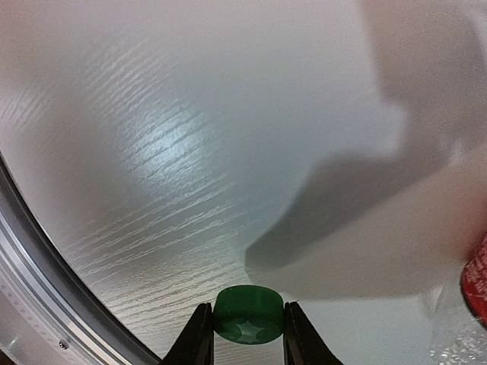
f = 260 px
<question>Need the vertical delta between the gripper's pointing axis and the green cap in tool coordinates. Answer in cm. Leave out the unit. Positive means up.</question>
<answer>1.1</answer>
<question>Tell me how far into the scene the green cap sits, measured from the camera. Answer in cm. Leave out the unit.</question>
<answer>8.3</answer>
